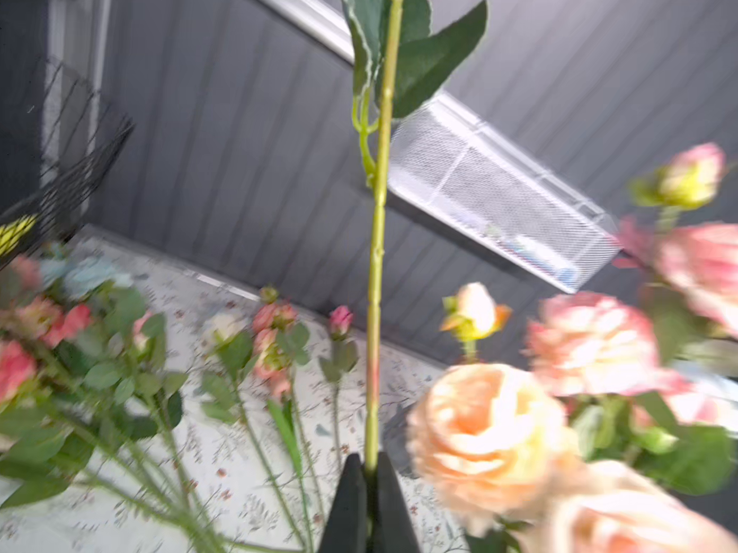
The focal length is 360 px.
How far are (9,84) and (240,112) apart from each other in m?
0.260

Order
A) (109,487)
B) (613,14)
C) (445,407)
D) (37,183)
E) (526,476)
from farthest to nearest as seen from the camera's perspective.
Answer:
(37,183) → (613,14) → (109,487) → (445,407) → (526,476)

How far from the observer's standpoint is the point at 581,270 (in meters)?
0.610

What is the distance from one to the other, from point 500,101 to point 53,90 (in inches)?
25.01

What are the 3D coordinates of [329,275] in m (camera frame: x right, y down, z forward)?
(-0.082, -0.001, 0.739)

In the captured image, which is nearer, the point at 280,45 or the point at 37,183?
the point at 280,45

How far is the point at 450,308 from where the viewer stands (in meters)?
0.211

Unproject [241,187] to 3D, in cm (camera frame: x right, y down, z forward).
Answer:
(-22.0, -14.5, 61.2)

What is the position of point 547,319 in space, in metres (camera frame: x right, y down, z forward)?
(0.114, 0.026, 0.231)

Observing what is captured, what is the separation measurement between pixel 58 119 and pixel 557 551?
27.72 inches

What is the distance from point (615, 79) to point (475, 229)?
29.5cm

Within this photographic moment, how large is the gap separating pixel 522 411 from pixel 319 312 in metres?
0.655

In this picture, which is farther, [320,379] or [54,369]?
[320,379]

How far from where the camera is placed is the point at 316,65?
507mm

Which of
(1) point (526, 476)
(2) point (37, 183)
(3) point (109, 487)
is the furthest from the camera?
(2) point (37, 183)

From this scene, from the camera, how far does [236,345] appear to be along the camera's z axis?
57.2 centimetres

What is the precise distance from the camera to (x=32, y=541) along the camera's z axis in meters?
0.348

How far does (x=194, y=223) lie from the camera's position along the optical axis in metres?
0.652

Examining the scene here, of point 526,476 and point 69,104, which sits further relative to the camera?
point 69,104

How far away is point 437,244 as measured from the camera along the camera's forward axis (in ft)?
2.306

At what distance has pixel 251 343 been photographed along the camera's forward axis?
587mm

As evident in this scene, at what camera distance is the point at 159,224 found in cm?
65.1

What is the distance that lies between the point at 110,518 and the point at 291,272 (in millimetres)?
442
